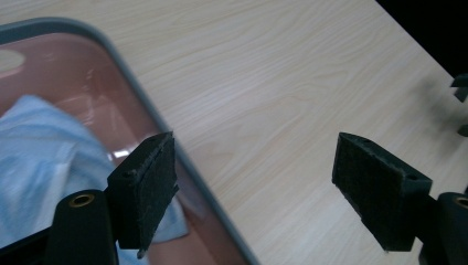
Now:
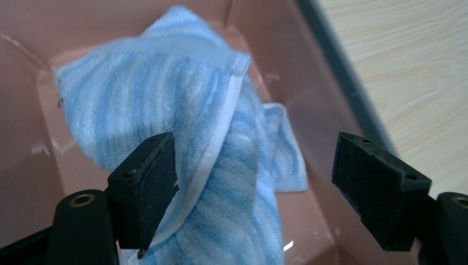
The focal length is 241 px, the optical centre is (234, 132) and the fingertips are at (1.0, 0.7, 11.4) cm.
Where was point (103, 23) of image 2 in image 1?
out of view
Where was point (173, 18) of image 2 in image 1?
[23, 107]
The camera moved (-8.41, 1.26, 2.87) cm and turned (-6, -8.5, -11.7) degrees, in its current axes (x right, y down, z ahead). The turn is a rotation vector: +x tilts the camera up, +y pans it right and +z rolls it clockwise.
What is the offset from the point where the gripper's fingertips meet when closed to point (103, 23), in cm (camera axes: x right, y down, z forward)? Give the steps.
Match in image 1: out of view, so can't triangulate
Depth ~ 18.4 cm
Right of the camera = (x - centre x) * depth / focal length = (103 - 234) * 18.4 / 241 = -10.0 cm
Down from the camera = (y - centre y) * depth / focal length = (23 - 132) * 18.4 / 241 = -8.3 cm
From the fingertips = (right, down, depth) - fingertips = (-10.0, -8.3, 18.4) - (1.0, 0.7, 11.4) = (-11.0, -9.0, 7.0) cm
Between the fingers? no
